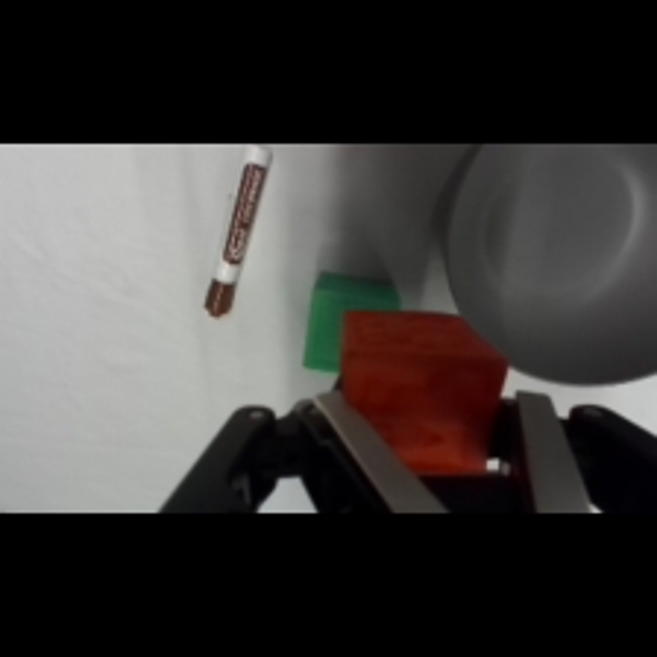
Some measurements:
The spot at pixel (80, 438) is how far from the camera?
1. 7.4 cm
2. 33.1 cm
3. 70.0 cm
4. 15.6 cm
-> 2
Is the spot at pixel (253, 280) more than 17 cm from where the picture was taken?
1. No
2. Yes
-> 2
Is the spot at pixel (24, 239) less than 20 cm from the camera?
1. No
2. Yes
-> 1
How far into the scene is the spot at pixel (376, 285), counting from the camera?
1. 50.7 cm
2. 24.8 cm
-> 2
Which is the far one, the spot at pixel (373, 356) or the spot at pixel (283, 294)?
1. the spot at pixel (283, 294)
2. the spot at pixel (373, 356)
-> 1
